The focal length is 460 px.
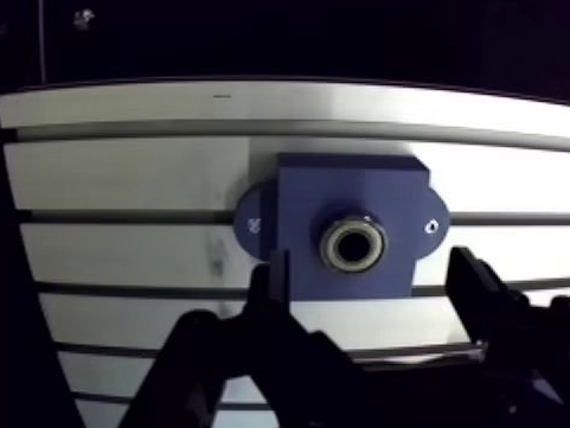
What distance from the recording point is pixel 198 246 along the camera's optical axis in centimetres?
25.4

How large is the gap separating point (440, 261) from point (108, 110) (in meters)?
0.208

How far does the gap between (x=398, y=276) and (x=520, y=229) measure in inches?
3.66

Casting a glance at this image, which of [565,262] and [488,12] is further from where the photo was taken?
[565,262]

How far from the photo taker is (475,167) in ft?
0.793

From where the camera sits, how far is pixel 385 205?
222 millimetres

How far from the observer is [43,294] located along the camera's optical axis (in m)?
0.264

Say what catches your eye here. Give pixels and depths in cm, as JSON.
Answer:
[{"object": "bearing", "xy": [352, 243], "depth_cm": 22.5}]

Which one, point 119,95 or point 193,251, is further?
point 193,251

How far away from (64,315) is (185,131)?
15.0 cm

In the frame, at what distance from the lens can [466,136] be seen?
9.45 inches

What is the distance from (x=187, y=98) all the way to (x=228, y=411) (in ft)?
0.731

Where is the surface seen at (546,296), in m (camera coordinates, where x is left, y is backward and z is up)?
(-0.185, -0.280, -0.059)

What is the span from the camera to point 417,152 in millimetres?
237

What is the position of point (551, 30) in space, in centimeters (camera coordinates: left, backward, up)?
(-15.2, -21.2, 10.6)

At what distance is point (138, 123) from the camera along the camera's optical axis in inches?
9.09

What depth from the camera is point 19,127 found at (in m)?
0.225

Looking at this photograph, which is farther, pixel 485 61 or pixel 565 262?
pixel 565 262
